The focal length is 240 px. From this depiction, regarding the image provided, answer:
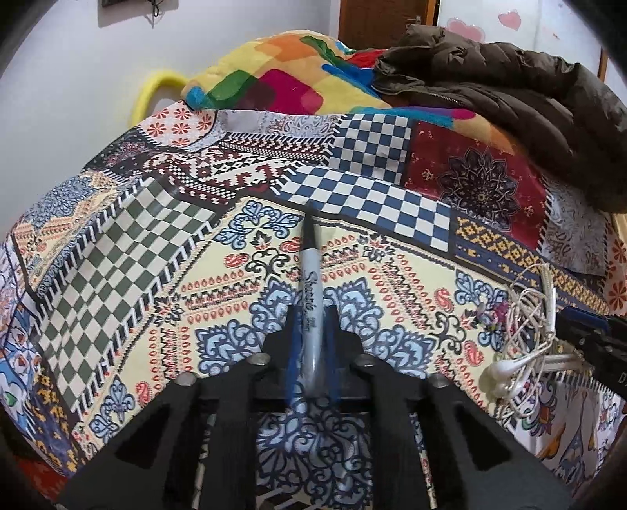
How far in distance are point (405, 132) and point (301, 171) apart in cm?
14.3

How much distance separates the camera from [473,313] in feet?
0.417

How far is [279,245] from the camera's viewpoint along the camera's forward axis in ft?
0.536

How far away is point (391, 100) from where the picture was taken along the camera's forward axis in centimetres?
34.7

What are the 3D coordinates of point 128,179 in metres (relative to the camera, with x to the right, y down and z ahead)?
(-0.227, -0.090, 0.220)

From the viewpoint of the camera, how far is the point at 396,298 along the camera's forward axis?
0.136m

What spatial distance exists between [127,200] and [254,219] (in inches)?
5.06

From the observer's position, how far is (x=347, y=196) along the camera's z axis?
0.194 metres

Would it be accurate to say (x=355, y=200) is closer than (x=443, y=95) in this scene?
Yes

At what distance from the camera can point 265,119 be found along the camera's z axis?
0.349 m

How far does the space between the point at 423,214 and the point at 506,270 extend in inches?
3.40

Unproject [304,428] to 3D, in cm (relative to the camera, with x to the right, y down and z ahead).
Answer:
(-0.5, 8.3, 9.2)

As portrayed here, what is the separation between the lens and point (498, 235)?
0.169 m

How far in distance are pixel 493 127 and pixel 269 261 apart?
0.306m

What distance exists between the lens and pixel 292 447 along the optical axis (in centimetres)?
8.5

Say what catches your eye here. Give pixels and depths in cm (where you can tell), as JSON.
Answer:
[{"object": "grey marker", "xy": [312, 298], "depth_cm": 12.4}, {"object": "brown jacket", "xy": [510, 105]}, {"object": "patchwork bed cover", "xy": [157, 243], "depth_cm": 16.4}]

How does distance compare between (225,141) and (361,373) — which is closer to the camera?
(361,373)

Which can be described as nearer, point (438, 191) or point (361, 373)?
point (361, 373)
